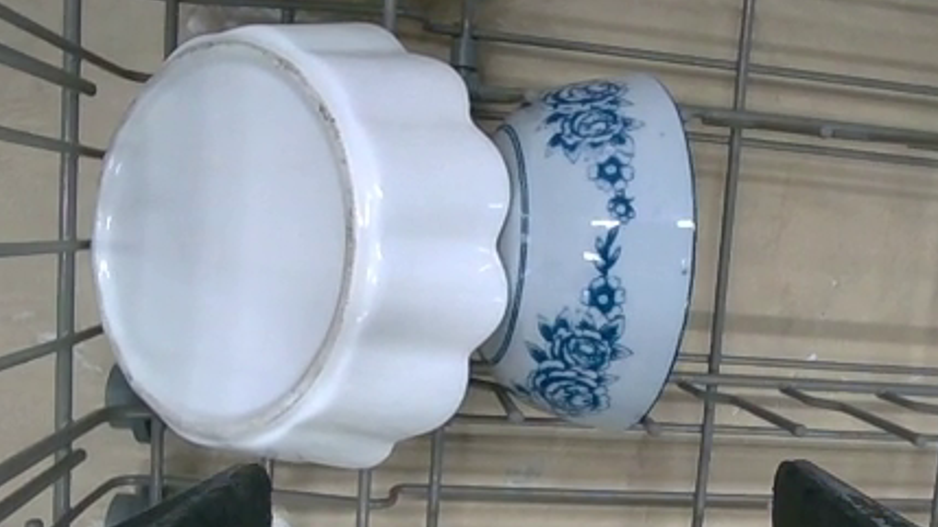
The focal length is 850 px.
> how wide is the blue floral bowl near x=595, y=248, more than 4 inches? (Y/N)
N.
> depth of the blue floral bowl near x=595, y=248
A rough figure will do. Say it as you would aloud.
Nine inches.
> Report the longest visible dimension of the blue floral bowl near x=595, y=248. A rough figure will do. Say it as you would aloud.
Four inches.
